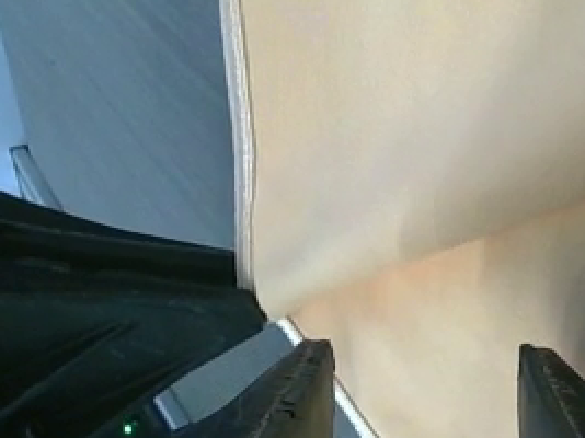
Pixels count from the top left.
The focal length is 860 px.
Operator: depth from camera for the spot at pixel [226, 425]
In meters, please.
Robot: about 0.103 m
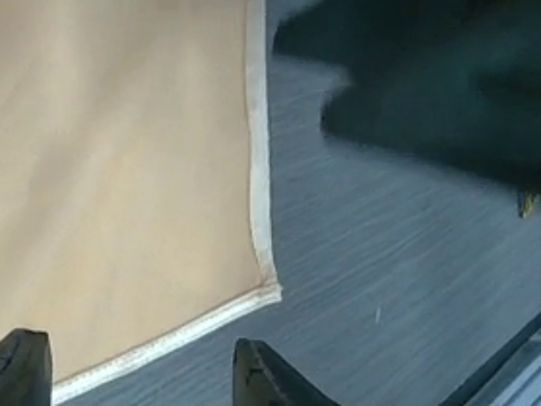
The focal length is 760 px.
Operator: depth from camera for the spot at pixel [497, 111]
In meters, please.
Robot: about 0.189 m
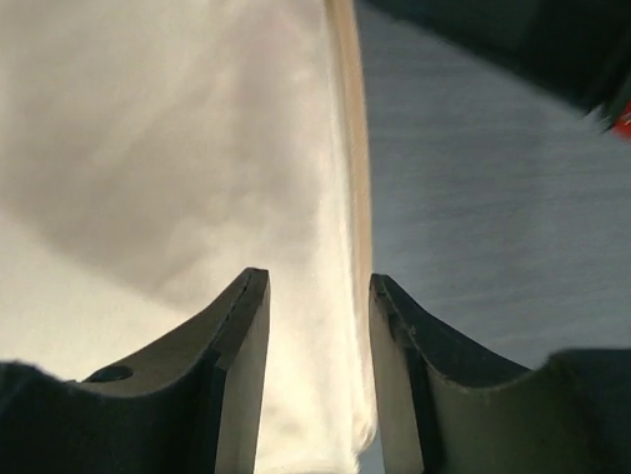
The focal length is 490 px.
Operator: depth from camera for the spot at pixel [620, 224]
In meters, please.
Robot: about 0.285 m
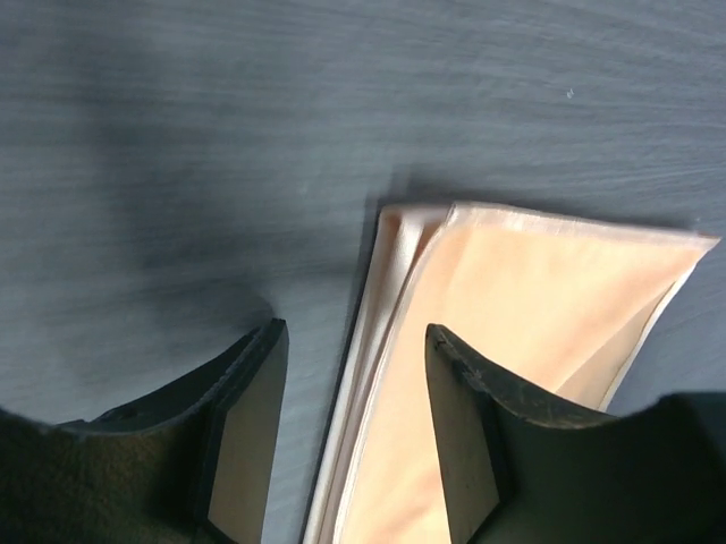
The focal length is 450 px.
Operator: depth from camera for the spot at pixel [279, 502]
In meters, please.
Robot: about 0.193 m
